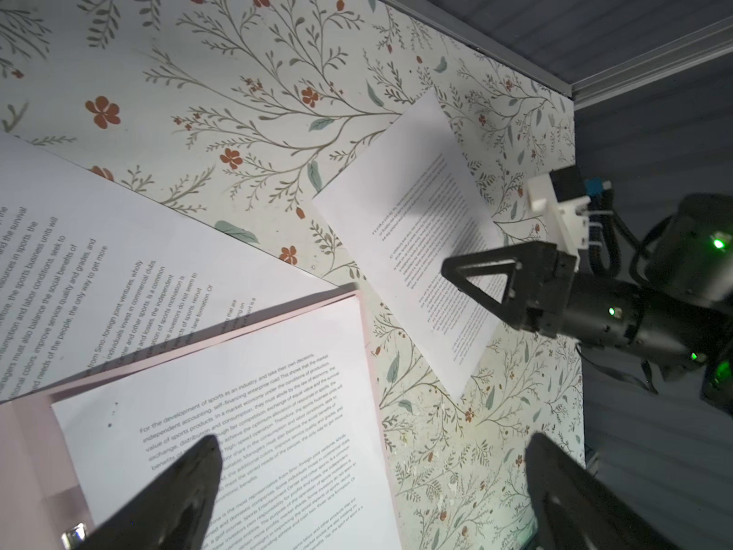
What's the distance between the surface at [569, 329] and the surface at [28, 210]?
Answer:
377 mm
Does the surface at [569, 329] fall at a range of less than 100 mm from the camera? Reply YES or NO.
Answer:
NO
The surface at [624, 461] is less than 310 mm from camera, true? Reply YES or NO.
Answer:
NO
Between the surface at [510, 492] and the surface at [388, 305], which is nearer the lens?
Answer:
The surface at [388, 305]
What is the Euclidean distance between the surface at [624, 461] and the surface at [265, 206]?
Answer:
853 mm
At what distance from the camera does the surface at [314, 214] appear?
Answer:
277 mm
Is the camera more than 500 mm away from the surface at [265, 206]? Reply YES or NO.
Answer:
NO
I want to know how far the surface at [28, 210] is from the camera.
Answer:
175 mm
